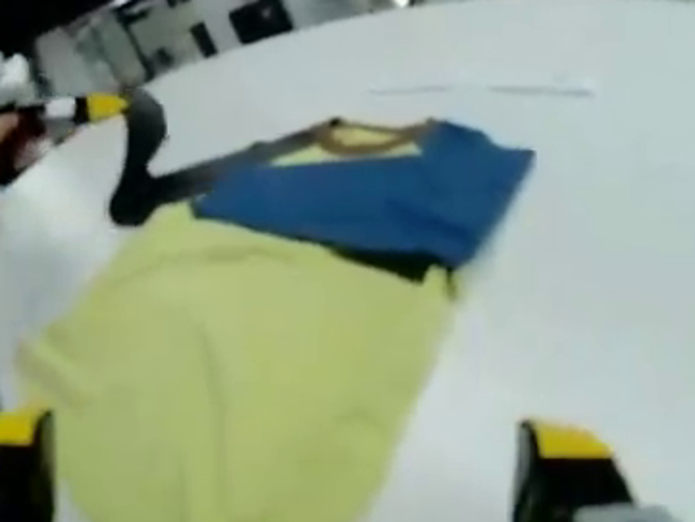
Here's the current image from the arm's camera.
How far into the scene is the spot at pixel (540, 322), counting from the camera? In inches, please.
That's 8 inches.
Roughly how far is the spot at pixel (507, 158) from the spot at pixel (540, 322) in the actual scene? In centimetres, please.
roughly 16 centimetres
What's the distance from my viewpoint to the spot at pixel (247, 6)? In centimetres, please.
Maybe 223 centimetres.
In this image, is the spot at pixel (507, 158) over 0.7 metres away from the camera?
no
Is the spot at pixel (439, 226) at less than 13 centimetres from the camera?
no
